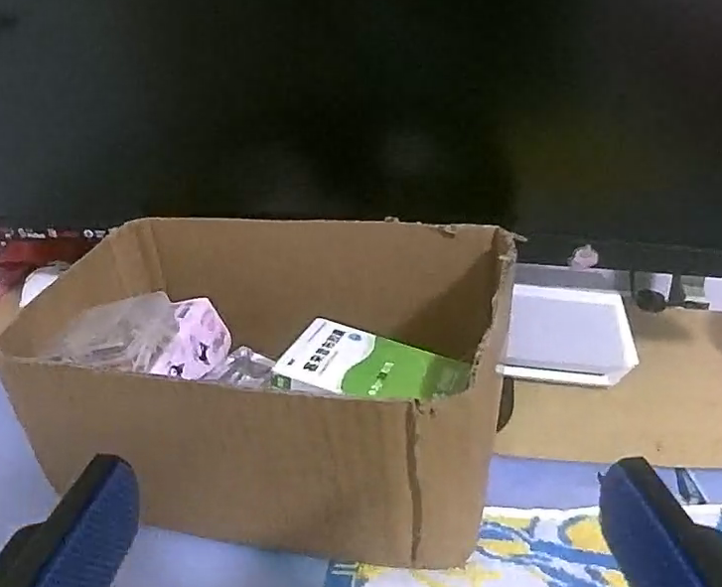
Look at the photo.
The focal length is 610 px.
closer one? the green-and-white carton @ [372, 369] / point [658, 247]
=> The green-and-white carton @ [372, 369].
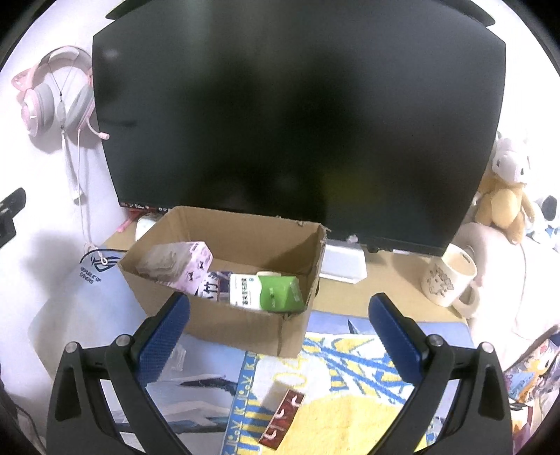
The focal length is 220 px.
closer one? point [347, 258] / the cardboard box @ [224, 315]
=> The cardboard box @ [224, 315].
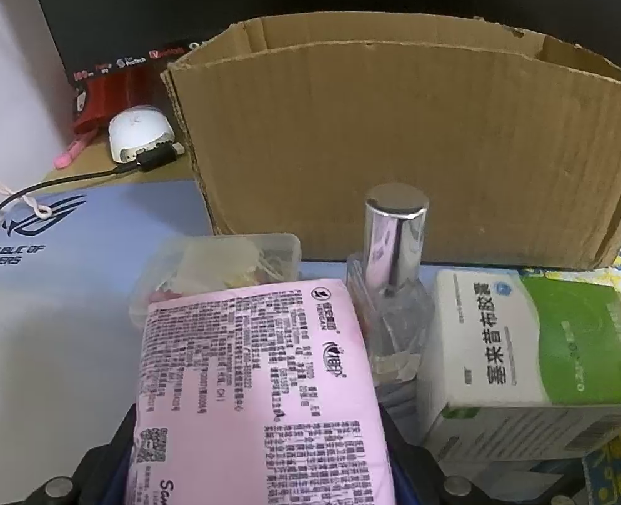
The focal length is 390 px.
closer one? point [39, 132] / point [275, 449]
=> Point [275, 449].
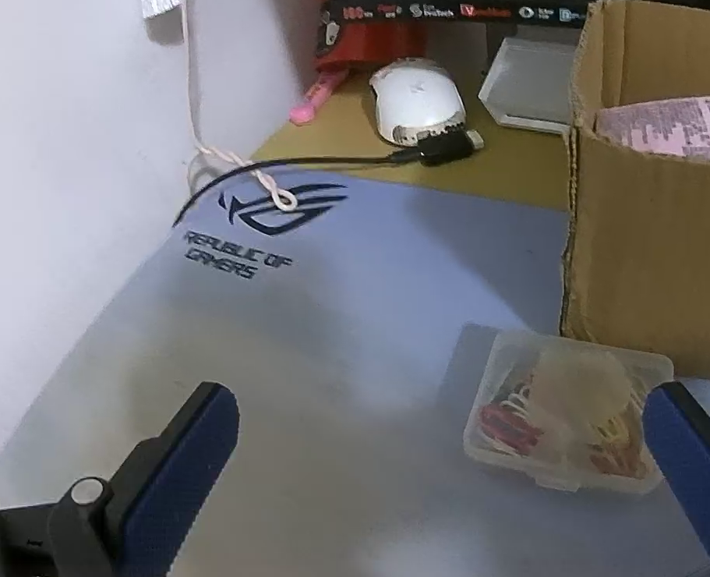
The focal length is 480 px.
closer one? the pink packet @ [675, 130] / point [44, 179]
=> The pink packet @ [675, 130].
